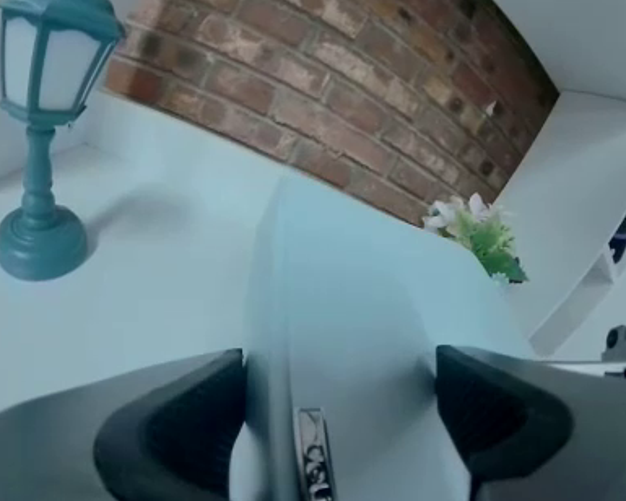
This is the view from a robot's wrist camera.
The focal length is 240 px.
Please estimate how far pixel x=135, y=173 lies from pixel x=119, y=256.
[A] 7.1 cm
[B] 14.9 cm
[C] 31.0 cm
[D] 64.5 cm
[B]
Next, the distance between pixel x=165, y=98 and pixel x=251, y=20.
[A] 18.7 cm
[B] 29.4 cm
[A]
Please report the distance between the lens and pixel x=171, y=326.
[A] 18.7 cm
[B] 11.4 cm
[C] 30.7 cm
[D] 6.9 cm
[A]
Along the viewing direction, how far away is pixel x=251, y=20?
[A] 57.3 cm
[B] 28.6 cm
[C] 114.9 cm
[B]
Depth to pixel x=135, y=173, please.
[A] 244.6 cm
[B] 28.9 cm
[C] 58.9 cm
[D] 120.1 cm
[B]
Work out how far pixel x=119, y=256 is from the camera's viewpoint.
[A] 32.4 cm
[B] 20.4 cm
[B]
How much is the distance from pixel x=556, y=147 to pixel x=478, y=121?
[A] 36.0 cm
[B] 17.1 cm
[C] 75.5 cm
[B]
